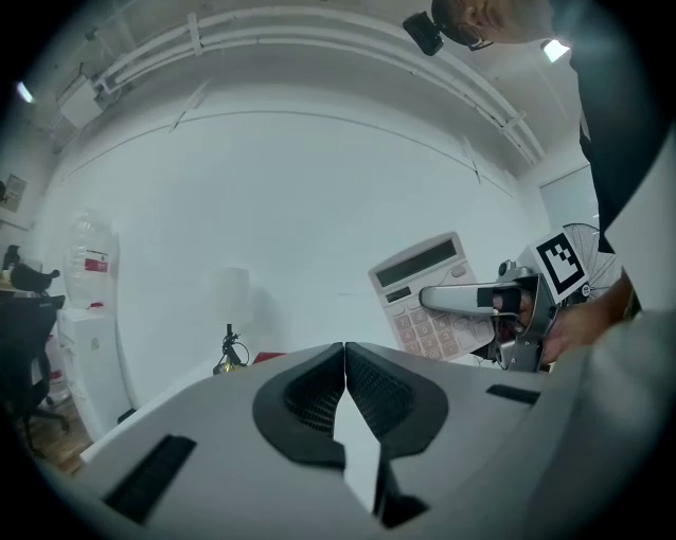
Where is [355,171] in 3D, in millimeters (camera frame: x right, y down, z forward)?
(94, -536, 778)

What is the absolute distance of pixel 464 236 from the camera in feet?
2.891

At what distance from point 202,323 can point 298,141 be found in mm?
1028

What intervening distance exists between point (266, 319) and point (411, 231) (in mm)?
816

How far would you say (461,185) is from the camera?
3.158 feet

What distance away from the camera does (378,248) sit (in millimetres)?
741

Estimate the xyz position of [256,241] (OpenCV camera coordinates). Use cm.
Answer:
(-34.4, -11.9, 63.2)

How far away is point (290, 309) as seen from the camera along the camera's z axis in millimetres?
626

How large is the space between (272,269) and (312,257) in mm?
171

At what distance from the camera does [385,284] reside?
0.202 metres

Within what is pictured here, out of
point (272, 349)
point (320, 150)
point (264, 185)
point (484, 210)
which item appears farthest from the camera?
point (484, 210)

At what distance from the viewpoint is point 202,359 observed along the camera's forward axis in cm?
51.3

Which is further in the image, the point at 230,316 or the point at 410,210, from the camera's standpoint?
the point at 410,210

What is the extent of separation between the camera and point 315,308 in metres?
0.647

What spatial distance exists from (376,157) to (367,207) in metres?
0.375

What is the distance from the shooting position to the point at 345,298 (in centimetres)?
67.8

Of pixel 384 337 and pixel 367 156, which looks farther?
pixel 367 156

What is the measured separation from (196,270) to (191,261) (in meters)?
0.054

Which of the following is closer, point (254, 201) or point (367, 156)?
point (254, 201)

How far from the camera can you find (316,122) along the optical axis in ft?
2.557

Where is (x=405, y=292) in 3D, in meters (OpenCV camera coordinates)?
(0.086, 0.029, 0.194)

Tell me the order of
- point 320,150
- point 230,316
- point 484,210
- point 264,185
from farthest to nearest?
point 484,210, point 320,150, point 264,185, point 230,316

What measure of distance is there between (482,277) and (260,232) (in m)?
1.359
